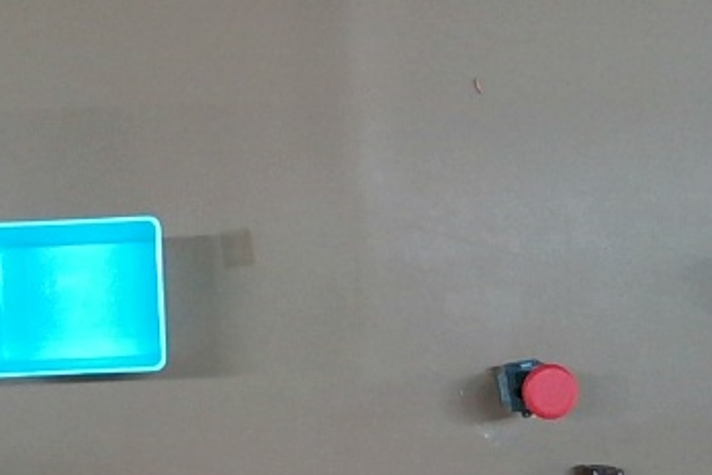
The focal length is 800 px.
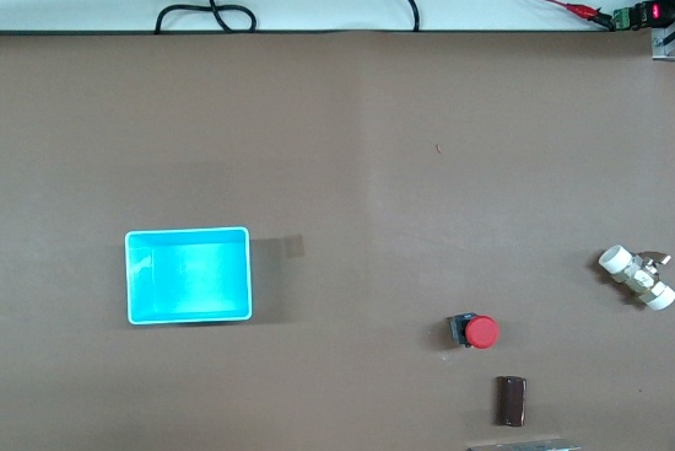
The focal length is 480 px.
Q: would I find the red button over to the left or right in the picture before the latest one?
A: right
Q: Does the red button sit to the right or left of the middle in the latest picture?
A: right
